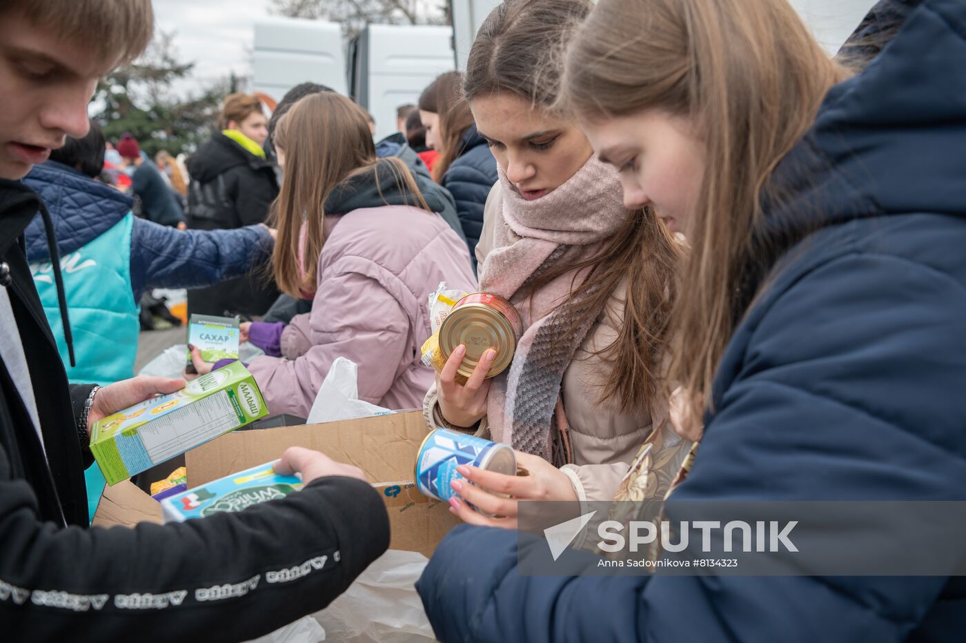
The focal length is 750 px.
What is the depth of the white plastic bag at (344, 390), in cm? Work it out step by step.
Edge pixels: (309, 412), (392, 412)
True size ≈ 24.3 cm
Apparent size = 392 - 309 = 83 px
Depth = focal length * true size / apparent size = 750 * 24.3 / 83 = 219.6 cm
